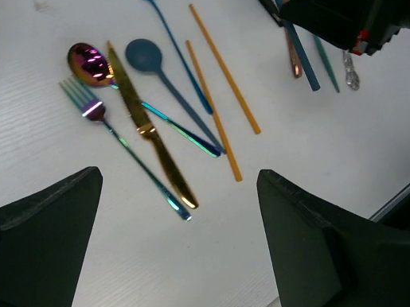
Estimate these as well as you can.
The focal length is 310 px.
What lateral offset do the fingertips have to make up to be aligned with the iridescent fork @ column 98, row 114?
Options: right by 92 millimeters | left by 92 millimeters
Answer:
left by 92 millimeters
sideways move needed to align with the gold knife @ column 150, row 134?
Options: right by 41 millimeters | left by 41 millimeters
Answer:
left by 41 millimeters
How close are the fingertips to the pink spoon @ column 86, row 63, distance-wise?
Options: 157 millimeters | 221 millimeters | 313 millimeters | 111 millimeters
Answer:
221 millimeters
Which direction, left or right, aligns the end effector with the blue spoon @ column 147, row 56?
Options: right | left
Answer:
left
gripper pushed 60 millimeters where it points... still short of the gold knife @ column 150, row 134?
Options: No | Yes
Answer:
Yes
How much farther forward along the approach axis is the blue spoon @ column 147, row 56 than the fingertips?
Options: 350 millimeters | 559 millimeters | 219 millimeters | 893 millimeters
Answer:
219 millimeters
